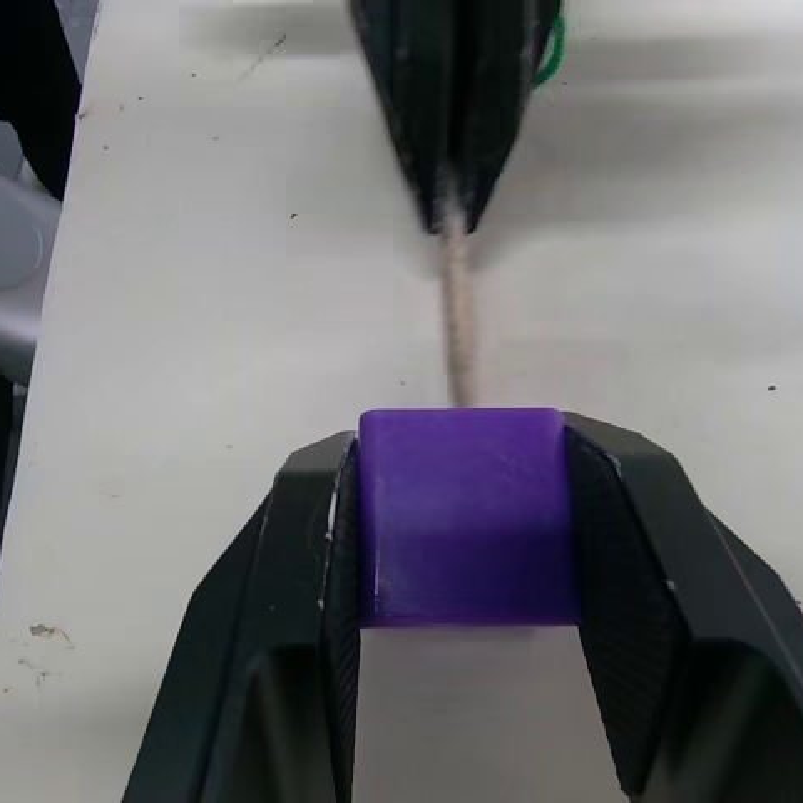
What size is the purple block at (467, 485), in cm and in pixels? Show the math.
True size ~ 2.7 cm
Edge pixels: (466, 409), (469, 624)
Apparent size = sqrt((469 - 466)**2 + (624 - 409)**2) = 215 px
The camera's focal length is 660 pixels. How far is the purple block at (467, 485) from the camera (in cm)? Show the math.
Distance from the camera = focal length * true size / apparent size = 660 * 2.7 / 215 = 8.3 cm
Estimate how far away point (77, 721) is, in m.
0.101
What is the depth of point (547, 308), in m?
0.124
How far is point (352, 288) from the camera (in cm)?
12.8
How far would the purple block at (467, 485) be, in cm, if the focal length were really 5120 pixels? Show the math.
Distance from the camera = focal length * true size / apparent size = 5120 * 2.7 / 215 = 64.3 cm
